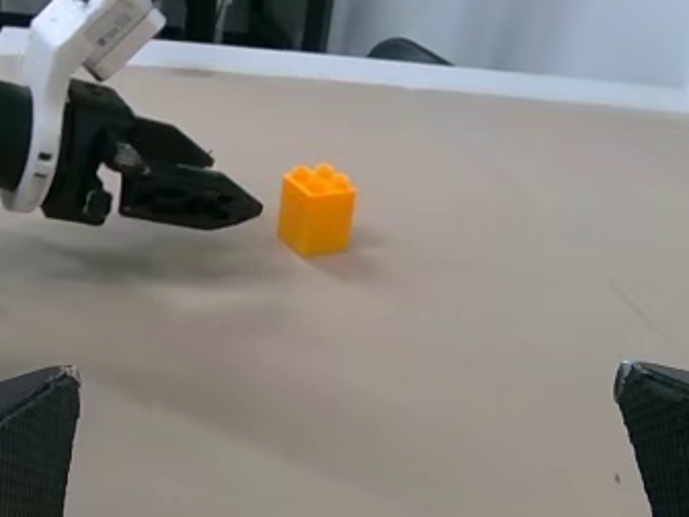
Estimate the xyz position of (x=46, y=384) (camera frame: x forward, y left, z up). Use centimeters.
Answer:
(8.5, 3.2, -1.4)

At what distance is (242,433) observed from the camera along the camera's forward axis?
29.9 centimetres

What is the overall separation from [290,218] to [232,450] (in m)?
0.186

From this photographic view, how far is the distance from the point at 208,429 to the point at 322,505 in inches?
2.12

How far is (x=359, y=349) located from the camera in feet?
1.213

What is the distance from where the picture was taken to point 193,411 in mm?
307

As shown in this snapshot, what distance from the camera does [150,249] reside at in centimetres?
42.2

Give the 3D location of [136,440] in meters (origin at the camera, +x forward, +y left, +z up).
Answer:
(0.285, 0.075, -0.065)

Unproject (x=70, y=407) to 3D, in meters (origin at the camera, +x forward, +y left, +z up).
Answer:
(0.095, 0.033, -0.018)

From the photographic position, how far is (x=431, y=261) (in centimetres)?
46.7

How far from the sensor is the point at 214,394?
318 millimetres

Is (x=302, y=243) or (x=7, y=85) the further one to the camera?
(x=302, y=243)

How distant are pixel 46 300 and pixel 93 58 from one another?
10.9 cm

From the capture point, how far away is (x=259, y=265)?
428 mm

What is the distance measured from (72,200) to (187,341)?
0.278 feet

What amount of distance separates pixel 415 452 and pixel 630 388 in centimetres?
21.6

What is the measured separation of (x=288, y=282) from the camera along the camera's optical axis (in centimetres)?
41.6

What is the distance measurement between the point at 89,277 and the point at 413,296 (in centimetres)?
16.4

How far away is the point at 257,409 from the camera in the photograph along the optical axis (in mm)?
315
